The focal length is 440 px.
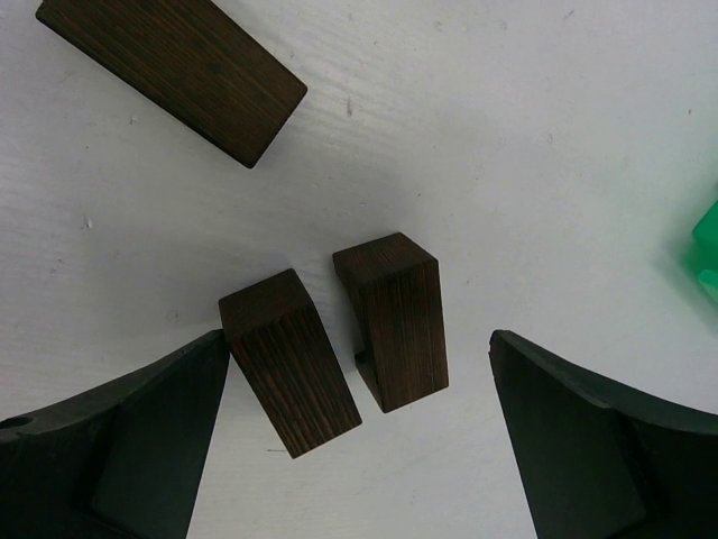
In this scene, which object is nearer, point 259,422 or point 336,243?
point 336,243

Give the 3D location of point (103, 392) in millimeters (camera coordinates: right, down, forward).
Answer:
(-56, 25, 93)

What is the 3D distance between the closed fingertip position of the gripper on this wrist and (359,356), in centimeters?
4.0

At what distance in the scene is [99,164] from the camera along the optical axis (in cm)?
12.5

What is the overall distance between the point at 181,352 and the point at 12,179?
0.065m

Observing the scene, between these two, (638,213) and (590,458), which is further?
(638,213)

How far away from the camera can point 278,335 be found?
0.138 metres

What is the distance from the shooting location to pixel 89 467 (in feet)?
0.243

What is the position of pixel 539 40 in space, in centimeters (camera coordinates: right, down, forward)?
(6.2, -8.6, 15.9)

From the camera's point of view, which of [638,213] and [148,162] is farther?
[638,213]

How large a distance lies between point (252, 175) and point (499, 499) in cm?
25.3

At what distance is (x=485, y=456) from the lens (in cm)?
25.4

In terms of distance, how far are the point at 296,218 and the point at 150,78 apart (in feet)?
0.200

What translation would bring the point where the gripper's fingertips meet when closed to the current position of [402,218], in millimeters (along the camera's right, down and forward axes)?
(15, -40, 20)

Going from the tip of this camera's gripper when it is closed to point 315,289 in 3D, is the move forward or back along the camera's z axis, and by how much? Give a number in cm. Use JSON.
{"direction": "forward", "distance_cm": 1.9}

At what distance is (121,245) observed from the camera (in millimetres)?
136

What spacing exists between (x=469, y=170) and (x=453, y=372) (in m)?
0.098

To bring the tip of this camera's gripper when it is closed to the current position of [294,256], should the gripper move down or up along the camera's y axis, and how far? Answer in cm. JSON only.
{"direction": "up", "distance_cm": 2.5}

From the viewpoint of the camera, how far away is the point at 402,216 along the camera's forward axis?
16.9 cm

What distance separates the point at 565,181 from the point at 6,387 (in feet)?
0.734

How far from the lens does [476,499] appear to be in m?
0.270

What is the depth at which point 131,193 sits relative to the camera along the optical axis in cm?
13.1

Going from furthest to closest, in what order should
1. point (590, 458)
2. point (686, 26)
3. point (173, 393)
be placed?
point (686, 26), point (173, 393), point (590, 458)

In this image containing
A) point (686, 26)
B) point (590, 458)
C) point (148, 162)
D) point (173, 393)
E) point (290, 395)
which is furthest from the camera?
point (686, 26)

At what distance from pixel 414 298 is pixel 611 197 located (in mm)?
122

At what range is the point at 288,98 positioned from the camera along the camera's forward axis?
12.4 cm

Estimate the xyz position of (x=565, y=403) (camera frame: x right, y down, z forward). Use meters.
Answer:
(0.043, 0.027, 0.095)
